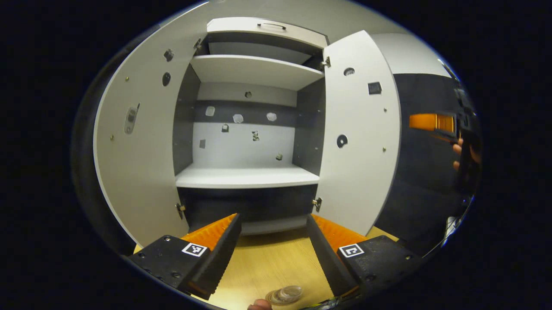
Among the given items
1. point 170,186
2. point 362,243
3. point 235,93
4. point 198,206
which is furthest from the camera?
point 235,93

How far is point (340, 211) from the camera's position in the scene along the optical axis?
0.33m

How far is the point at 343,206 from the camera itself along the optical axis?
316mm

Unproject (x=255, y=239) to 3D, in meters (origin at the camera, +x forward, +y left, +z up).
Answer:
(0.458, 0.080, -0.376)

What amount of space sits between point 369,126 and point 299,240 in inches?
20.46

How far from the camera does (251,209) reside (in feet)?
1.67

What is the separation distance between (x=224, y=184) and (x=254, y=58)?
0.46m

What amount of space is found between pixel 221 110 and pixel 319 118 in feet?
1.36

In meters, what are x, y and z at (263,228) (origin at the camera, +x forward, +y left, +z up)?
(0.397, 0.040, -0.270)

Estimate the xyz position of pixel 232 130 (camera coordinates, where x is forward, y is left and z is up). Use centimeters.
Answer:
(58.3, 19.2, 13.4)

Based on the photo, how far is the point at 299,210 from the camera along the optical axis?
51.5cm

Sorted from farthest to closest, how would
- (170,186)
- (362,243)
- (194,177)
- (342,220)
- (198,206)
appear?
(198,206), (194,177), (342,220), (170,186), (362,243)

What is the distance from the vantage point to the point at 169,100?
22.5 cm

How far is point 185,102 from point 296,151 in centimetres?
52.4

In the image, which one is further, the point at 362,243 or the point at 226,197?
the point at 226,197

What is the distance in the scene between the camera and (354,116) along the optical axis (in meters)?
0.30

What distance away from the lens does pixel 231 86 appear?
53.3cm

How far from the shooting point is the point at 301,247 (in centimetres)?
41.3

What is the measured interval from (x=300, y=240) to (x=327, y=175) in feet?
1.09

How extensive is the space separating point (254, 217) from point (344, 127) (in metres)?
0.45

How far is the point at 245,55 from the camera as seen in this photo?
48.5 centimetres

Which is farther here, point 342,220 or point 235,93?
point 235,93

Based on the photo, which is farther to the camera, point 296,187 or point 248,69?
point 296,187
